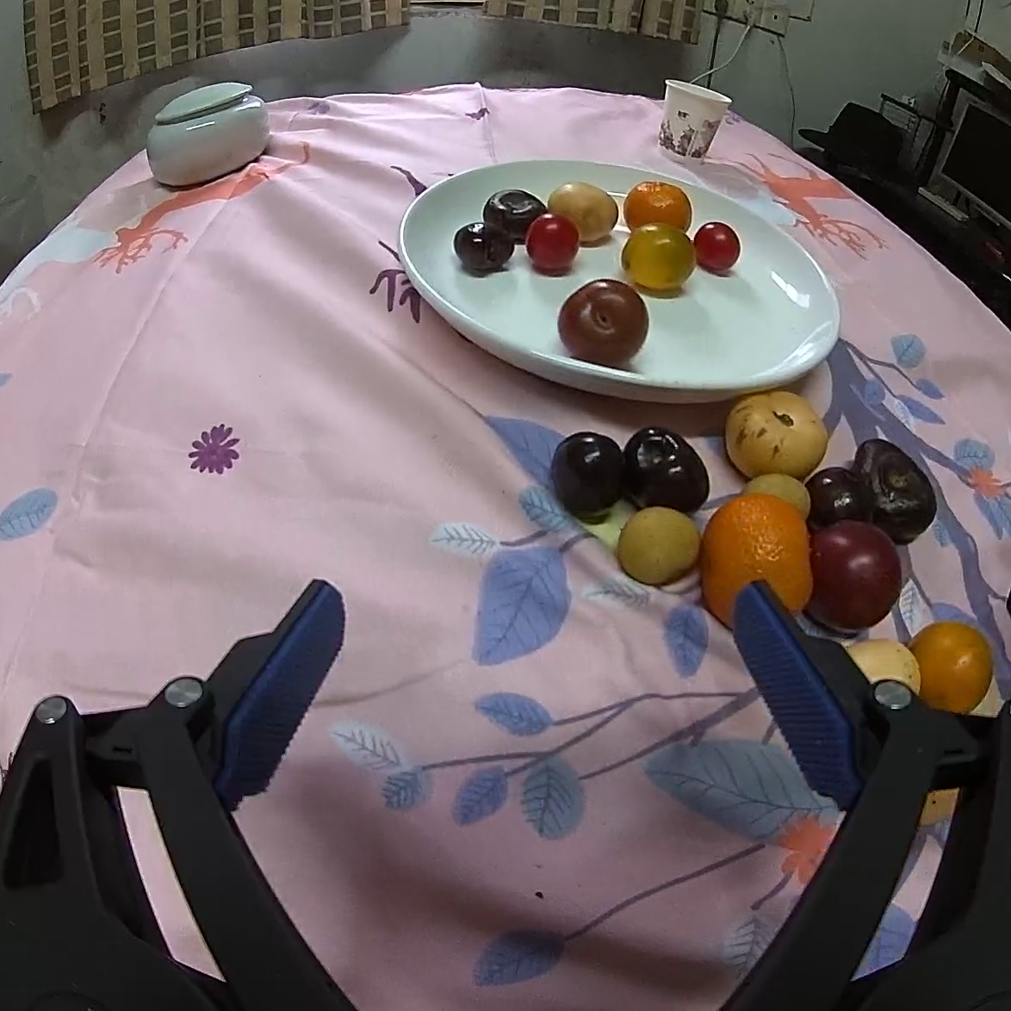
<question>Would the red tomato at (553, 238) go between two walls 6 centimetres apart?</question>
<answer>Yes</answer>
